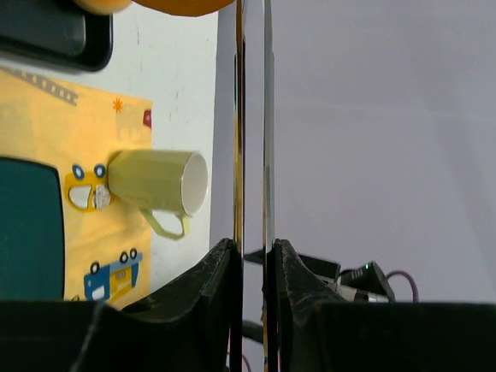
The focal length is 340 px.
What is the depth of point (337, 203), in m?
0.770
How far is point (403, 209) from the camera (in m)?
0.739
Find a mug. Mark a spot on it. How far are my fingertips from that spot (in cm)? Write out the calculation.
Where the fingertips would meet: at (255, 246), depth ~ 14.9 cm
Mug: at (150, 180), depth ~ 39.7 cm
Ahead = object depth - fingertip depth = 39.7 - 14.9 = 24.8 cm
Right of the fingertips ~ -13.2 cm
Down from the fingertips ~ -5.0 cm
Straight-line distance = sqrt(ahead**2 + right**2 + down**2) = sqrt(24.8**2 + (-13.2)**2 + (-5.0)**2) = 28.5 cm
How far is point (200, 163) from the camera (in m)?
0.434
